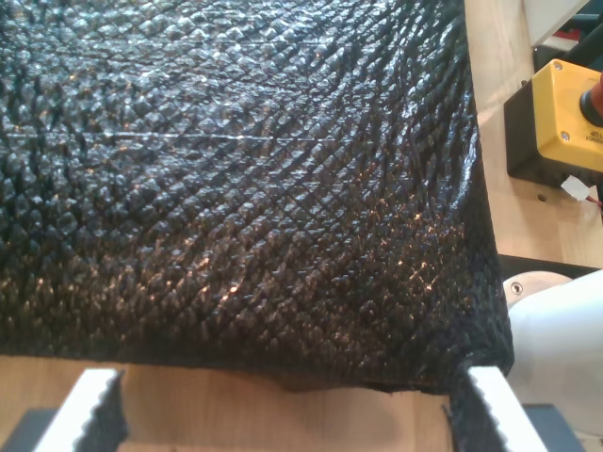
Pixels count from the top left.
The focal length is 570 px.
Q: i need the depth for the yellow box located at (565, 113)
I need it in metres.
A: Estimated at 0.400 m.
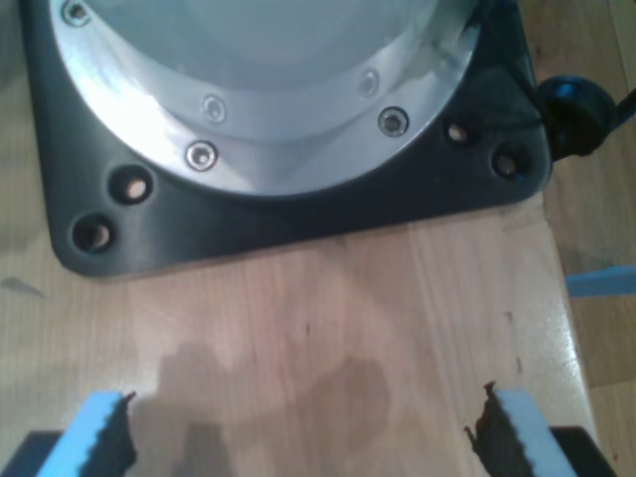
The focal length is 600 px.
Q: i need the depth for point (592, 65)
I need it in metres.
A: Estimated at 1.056 m.
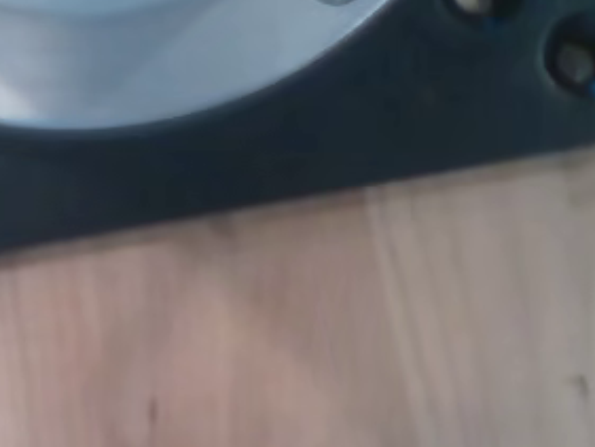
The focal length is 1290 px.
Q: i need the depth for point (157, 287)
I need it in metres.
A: Estimated at 0.179 m.
